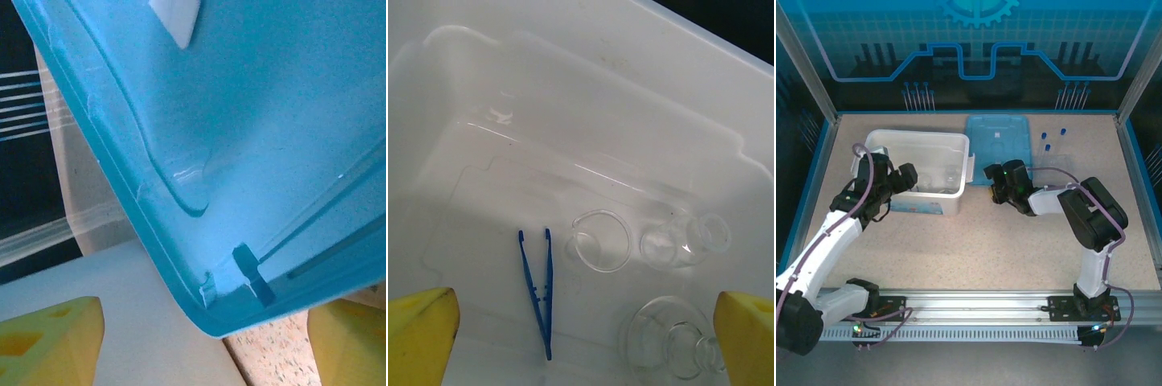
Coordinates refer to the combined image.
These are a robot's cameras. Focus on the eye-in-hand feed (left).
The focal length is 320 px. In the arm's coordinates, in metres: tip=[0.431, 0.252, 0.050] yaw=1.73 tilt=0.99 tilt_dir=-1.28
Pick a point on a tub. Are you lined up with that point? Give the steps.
Tub: at (263, 161)
Where the gripper would land if it went straight down: (282, 268)
Offset right in the picture ≈ -0.014 m
Offset up in the picture ≈ 0.036 m
Picture right, in the arm's axes = (cos(yaw), sin(yaw)) = (cos(1.73), sin(1.73)) = (-0.159, 0.987)
Picture up, in the arm's axes = (-sin(yaw), cos(yaw)) = (-0.987, -0.159)
Move = offset right × picture right + offset up × picture up = -0.014 × (-0.159, 0.987) + 0.036 × (-0.987, -0.159) = (-0.033, -0.020) m
Goal = tip + move = (0.431, 0.252) + (-0.033, -0.020) = (0.398, 0.232) m
Distance to move = √((-0.033)² + (-0.020)²) = 0.039 m
Lined up (within 0.02 m)? 0.039 ≥ 0.02, so no
